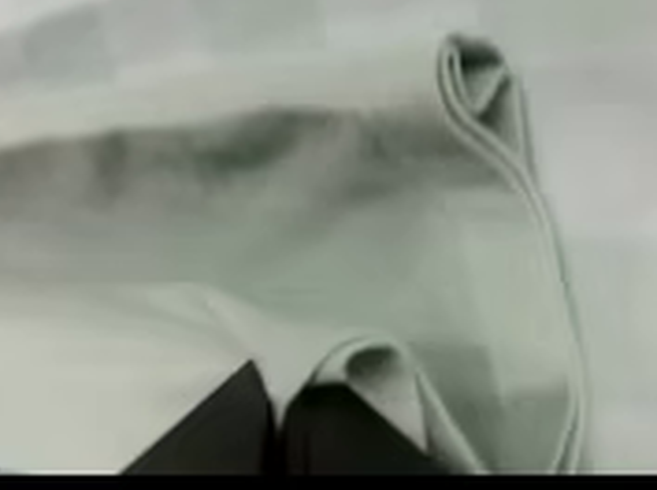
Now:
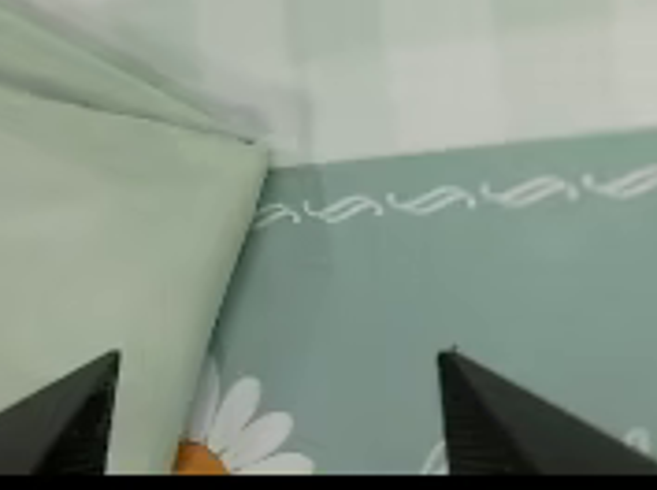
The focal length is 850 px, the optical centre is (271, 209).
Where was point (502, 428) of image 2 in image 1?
on the gripper
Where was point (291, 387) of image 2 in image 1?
out of view
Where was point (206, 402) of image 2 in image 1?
out of view
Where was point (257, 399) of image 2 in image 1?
out of view
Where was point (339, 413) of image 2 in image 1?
out of view
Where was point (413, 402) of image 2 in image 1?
out of view
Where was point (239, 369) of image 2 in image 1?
out of view
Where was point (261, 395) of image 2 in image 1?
out of view
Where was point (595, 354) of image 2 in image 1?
out of view
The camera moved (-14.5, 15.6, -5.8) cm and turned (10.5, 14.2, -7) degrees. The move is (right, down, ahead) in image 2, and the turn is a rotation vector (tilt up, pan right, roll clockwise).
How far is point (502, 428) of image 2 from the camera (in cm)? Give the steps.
Same point in image 1: it moves with the camera, so can't triangulate
Depth ~ 15.6 cm
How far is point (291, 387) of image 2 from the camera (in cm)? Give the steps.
Same point in image 1: out of view, so can't triangulate
Depth ~ 36.1 cm
